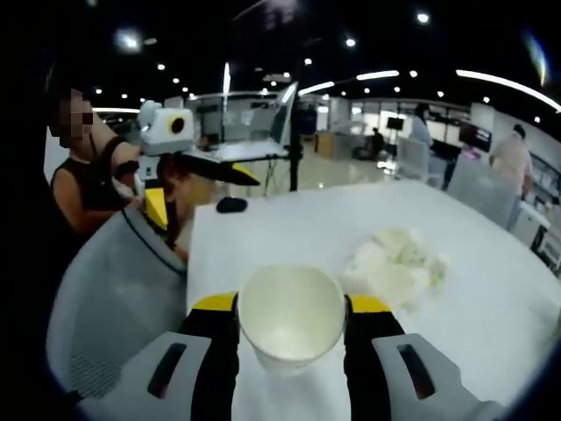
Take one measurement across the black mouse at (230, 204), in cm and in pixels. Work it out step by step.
True size ≈ 9.2 cm
Endpoints: (216, 204), (246, 204)
Apparent size = 246 - 216 = 30 px
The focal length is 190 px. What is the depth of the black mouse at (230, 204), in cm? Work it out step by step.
Distance = focal length * true size / apparent size = 190 * 9.2 / 30 = 58.3 cm
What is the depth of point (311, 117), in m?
5.414
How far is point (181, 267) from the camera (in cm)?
31.4
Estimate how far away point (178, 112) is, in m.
0.195
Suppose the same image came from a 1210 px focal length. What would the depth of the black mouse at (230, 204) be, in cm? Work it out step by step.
Distance = focal length * true size / apparent size = 1210 * 9.2 / 30 = 371.1 cm
